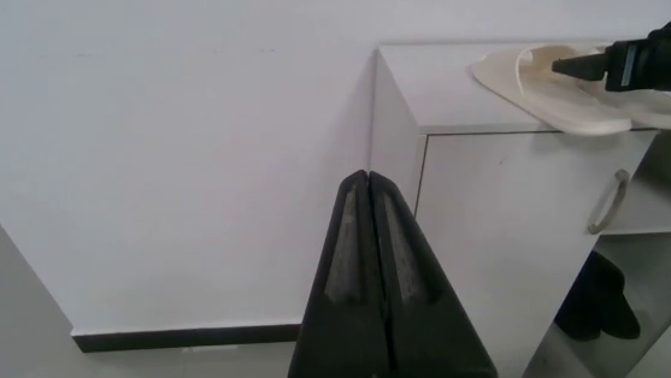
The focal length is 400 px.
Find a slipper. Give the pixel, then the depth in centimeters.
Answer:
[604, 303], 70.3 centimeters

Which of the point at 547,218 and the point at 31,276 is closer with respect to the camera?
the point at 547,218

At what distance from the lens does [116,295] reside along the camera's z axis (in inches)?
34.83

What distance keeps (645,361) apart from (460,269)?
0.503 m

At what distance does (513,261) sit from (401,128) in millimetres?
242

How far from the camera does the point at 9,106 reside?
0.612 metres

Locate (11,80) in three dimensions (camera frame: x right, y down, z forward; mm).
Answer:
(-488, -164, 589)

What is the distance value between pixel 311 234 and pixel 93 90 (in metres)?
0.460

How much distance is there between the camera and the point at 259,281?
89.4 centimetres

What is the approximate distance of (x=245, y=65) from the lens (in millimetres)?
607

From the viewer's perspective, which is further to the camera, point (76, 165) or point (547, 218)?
point (76, 165)

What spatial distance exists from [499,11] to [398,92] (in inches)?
9.72

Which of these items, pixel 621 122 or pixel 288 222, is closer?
pixel 621 122

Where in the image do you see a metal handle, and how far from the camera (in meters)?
[614,202], 0.462 meters

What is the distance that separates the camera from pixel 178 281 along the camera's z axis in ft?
2.863

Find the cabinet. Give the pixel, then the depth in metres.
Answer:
(500, 220), 0.479 metres

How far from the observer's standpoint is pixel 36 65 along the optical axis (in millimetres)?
580

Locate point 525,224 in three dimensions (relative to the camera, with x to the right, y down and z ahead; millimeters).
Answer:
(238, 44, 485)

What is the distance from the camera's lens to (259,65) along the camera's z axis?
0.609m

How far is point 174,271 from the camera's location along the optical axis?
0.853 meters
